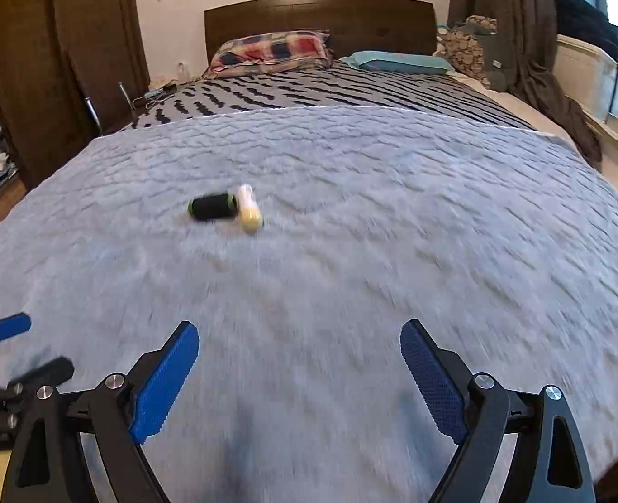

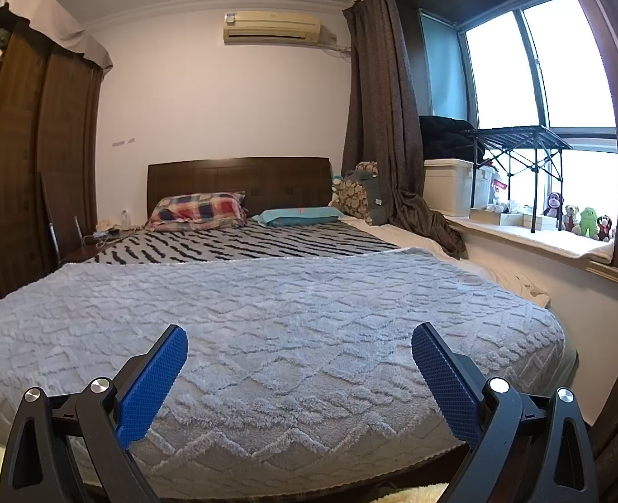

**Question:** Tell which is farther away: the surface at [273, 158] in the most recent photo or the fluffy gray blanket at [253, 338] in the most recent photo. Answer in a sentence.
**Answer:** Between the fluffy gray blanket at [253, 338] in the most recent photo and the surface at [273, 158] in the most recent photo, the one that lies farther from the camera is the surface at [273, 158] in the most recent photo.

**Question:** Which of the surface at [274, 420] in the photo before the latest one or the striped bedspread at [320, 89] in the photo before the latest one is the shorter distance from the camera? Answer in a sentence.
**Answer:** Looking at the surface at [274, 420] in the photo before the latest one and the striped bedspread at [320, 89] in the photo before the latest one, what sits nearer the lens is the surface at [274, 420] in the photo before the latest one.

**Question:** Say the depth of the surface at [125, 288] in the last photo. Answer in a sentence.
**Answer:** The camera is separated from the surface at [125, 288] in the last photo by 63.2 cm.

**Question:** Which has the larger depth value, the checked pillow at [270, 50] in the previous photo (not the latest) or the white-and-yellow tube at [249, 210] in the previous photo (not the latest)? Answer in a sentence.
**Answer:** Ranking the checked pillow at [270, 50] in the previous photo (not the latest) and the white-and-yellow tube at [249, 210] in the previous photo (not the latest) by depth, the farther comes out as the checked pillow.

